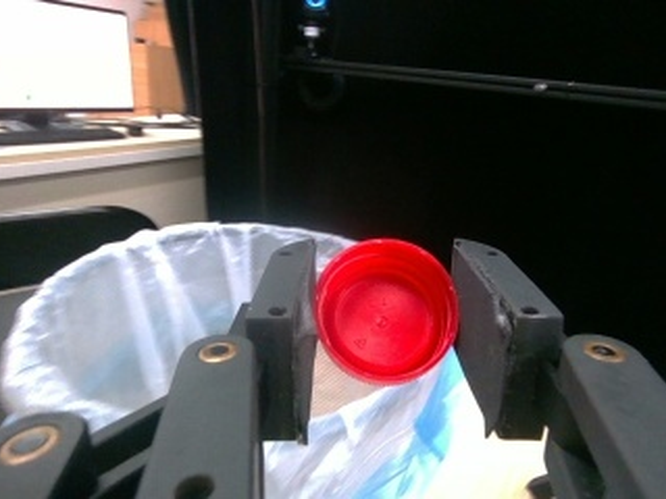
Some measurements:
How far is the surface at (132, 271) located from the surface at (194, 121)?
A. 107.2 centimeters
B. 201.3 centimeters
B
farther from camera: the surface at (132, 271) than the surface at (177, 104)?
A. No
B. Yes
A
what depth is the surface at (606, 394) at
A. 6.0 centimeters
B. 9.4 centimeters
A
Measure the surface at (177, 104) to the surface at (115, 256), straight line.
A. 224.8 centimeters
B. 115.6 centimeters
A
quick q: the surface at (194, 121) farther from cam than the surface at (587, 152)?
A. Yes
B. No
A
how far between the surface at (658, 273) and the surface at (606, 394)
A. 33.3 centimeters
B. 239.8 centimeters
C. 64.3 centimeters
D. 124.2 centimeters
D
